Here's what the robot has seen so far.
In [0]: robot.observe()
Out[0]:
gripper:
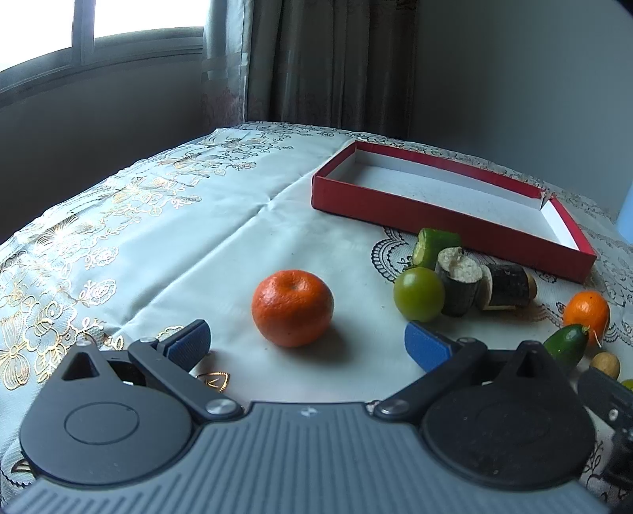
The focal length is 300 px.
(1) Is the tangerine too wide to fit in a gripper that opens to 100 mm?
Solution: no
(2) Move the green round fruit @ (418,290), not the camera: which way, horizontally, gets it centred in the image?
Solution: left
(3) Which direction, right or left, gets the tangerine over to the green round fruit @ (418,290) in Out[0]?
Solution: right
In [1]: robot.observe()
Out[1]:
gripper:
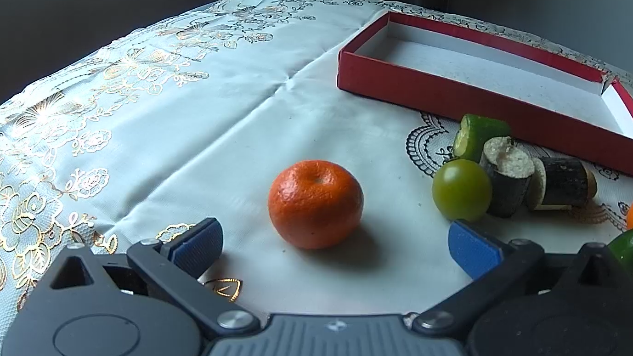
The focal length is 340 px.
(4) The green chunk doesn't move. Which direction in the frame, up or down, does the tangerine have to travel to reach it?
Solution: up
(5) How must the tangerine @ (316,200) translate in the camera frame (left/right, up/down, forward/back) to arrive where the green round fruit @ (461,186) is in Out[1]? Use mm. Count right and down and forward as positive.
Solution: 73, -2, 20
